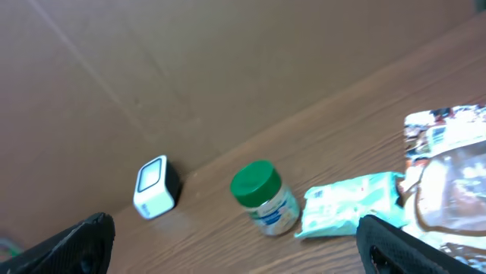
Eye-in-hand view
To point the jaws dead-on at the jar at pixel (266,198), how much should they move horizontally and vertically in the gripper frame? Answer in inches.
To center the jar at pixel (266,198) on the tool axis, the gripper moves 1.2 in to the right and 4.9 in down.

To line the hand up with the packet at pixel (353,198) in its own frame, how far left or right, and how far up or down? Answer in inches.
It's 5.1 in to the right and 4.4 in down.

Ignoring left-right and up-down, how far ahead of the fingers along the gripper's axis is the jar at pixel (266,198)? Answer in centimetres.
Approx. 17.2 cm.

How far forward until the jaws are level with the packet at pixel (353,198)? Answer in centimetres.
Something like 15.8 cm.

